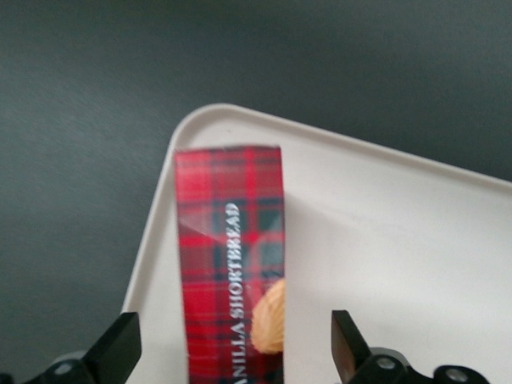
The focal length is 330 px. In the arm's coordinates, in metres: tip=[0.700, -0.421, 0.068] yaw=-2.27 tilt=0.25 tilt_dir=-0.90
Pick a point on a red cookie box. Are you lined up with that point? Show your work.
Red cookie box: pixel (230, 280)
Going straight down, the gripper lands at: (233, 313)
Error right in the image ≈ 0.001 m
Error up in the image ≈ 0.023 m
Image right, in the arm's axes = (cos(yaw), sin(yaw)) = (cos(-2.27), sin(-2.27)) = (-0.644, -0.765)
Image up, in the arm's axes = (-sin(yaw), cos(yaw)) = (0.765, -0.644)
Move = error right × image right + error up × image up = 0.001 × (-0.644, -0.765) + 0.023 × (0.765, -0.644) = (0.017, -0.016) m
New position = tip + move = (0.700, -0.421) + (0.017, -0.016) = (0.717, -0.437) m
Length of the move = √(0.017² + (-0.016)²) = 0.023 m
Lined up (within 0.02 m)? 0.023 ≥ 0.02, so no
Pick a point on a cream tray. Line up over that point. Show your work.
Cream tray: pixel (409, 253)
Going straight down, the gripper lands at: (233, 313)
Error right in the image ≈ 0.120 m
Error up in the image ≈ 0.024 m
Image right, in the arm's axes = (cos(yaw), sin(yaw)) = (cos(-2.27), sin(-2.27)) = (-0.644, -0.765)
Image up, in the arm's axes = (-sin(yaw), cos(yaw)) = (0.765, -0.644)
Move = error right × image right + error up × image up = 0.120 × (-0.644, -0.765) + 0.024 × (0.765, -0.644) = (-0.059, -0.107) m
New position = tip + move = (0.700, -0.421) + (-0.059, -0.107) = (0.641, -0.528) m
Length of the move = √((-0.059)² + (-0.107)²) = 0.122 m
Lined up before the move (within 0.02 m)? 0.122 ≥ 0.02, so no
